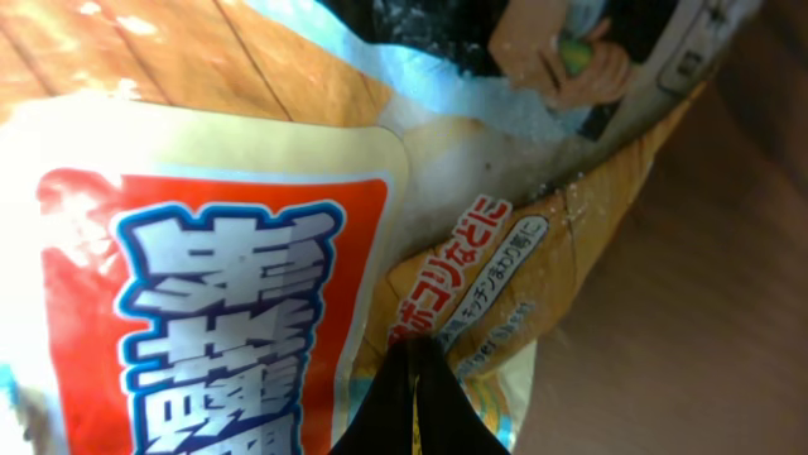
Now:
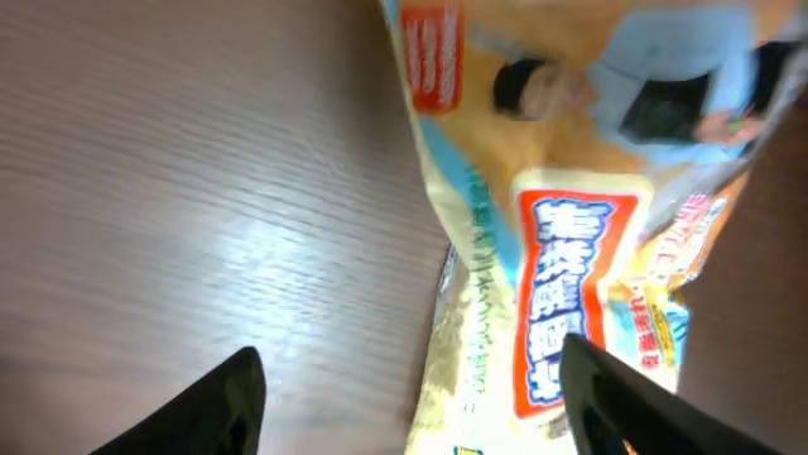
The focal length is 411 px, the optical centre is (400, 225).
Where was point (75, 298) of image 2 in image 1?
out of view
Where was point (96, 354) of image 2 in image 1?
out of view
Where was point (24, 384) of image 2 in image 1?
out of view
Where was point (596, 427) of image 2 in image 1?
on the gripper
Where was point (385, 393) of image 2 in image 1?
out of view
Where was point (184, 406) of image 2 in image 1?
on the gripper
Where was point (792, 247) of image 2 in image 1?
out of view
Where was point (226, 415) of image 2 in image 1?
on the gripper
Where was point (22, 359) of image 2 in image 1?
out of view
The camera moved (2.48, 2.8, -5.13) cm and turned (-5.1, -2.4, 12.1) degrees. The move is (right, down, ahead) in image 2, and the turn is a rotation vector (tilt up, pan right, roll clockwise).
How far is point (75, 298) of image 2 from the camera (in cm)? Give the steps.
Same point in image 1: out of view, so can't triangulate
Depth by eye: about 16.6 cm
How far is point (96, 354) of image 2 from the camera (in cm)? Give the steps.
Same point in image 1: out of view, so can't triangulate
Depth by eye: about 17.6 cm
